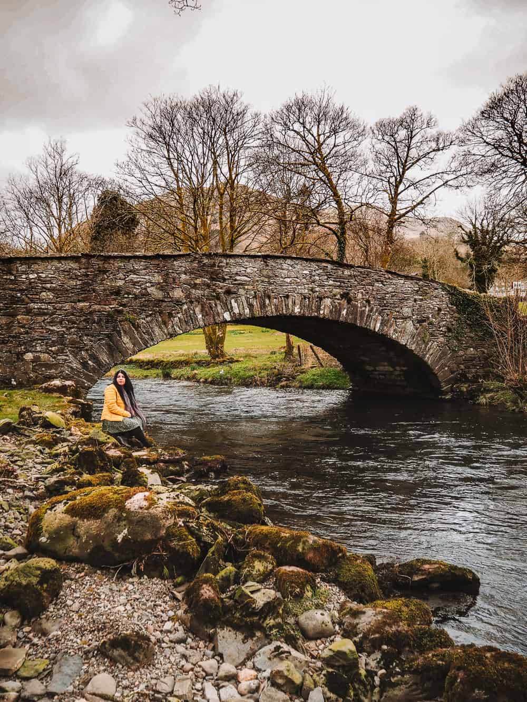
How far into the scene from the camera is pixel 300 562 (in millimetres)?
4047

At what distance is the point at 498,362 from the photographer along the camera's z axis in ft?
53.1

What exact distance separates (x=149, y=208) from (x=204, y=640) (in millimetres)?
19674

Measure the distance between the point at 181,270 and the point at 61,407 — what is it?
4.37m

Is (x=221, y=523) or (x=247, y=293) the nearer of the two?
(x=221, y=523)

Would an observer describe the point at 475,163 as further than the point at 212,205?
No

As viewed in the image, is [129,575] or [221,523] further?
[221,523]

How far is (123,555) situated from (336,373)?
723 inches

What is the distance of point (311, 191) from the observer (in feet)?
64.0

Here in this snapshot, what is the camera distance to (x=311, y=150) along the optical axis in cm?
1939

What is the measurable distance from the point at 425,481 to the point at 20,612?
6.61 m

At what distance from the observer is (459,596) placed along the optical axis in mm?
4199

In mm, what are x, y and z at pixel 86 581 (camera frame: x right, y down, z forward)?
(-1327, 1728, 3439)

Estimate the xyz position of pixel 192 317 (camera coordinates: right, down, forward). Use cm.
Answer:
(-177, -84, 1138)

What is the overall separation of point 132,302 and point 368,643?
912 cm

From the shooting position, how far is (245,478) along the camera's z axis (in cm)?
593

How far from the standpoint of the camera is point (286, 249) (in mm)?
21156

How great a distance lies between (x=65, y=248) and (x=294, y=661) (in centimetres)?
2154

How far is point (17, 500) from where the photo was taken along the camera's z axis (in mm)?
4457

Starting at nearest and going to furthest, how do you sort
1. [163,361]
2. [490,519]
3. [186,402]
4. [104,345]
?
[490,519] → [104,345] → [186,402] → [163,361]

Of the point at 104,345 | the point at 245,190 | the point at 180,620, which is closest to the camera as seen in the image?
the point at 180,620

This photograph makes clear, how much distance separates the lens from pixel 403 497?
7.12 metres

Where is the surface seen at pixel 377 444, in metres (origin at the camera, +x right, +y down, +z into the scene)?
(2.69, 2.20, 10.80)
